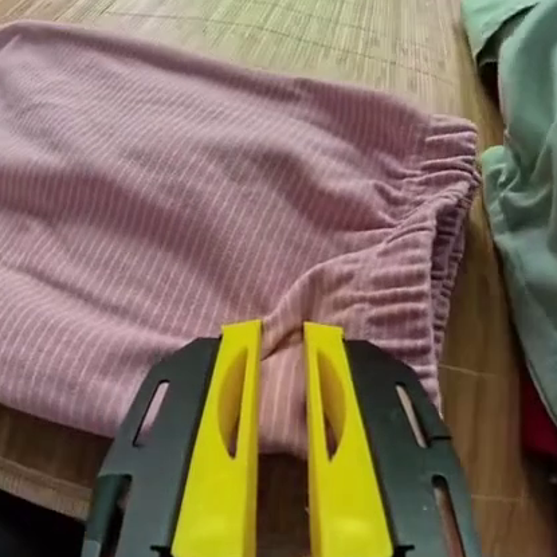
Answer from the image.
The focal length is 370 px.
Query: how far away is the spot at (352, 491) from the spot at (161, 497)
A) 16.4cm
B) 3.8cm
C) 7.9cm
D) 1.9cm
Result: B
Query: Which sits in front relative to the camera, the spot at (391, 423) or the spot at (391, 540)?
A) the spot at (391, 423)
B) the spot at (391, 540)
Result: B
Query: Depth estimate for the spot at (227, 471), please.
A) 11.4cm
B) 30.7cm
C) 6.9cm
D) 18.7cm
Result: C
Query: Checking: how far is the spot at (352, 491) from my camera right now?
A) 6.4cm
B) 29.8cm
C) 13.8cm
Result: A
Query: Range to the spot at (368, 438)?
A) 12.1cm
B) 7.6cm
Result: B
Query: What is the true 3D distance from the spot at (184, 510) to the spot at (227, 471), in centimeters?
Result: 1.2cm.
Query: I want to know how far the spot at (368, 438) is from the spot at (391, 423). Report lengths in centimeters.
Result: 0.7cm.
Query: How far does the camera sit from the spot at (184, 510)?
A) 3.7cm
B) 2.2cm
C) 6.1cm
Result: C
